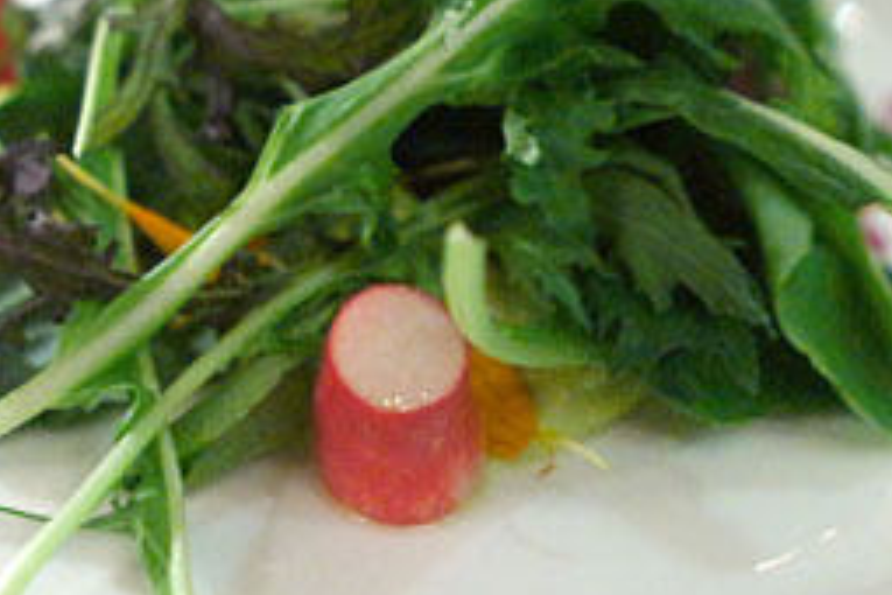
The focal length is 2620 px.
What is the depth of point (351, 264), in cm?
31.7
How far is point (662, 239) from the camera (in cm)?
30.9
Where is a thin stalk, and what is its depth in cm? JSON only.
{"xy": [236, 225], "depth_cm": 30.4}
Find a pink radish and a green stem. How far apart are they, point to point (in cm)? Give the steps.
Pink radish: at (397, 407), depth ≈ 30.1 cm
Green stem: at (148, 435), depth ≈ 30.0 cm
Offset in the image plane ≈ 2.9 cm
Depth offset = 30.1 − 30.0 = 0.1 cm
Distance = √(offset in the image plane² + depth offset²) = √(2.9² + 0.1²) = 2.9 cm
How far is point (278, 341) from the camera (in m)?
0.312
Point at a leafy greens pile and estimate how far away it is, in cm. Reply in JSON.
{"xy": [369, 148], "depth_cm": 30.6}
